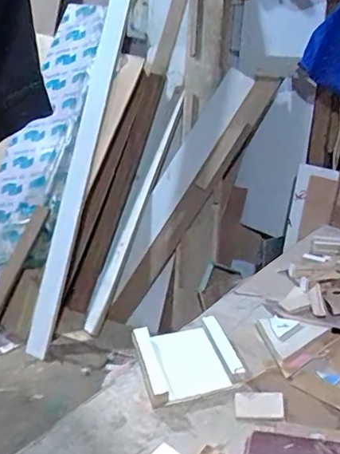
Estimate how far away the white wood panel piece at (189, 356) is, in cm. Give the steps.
Edge pixels: (141, 371), (233, 346)
Actual span: about 13.8 cm
Span in pixels = sqrt((233 - 141)^2 + (371 - 346)^2) = 95 px
Focal length: about 510 px
Depth = focal length * actual span / span in pixels = 510 * 13.8 / 95 = 74.1 cm
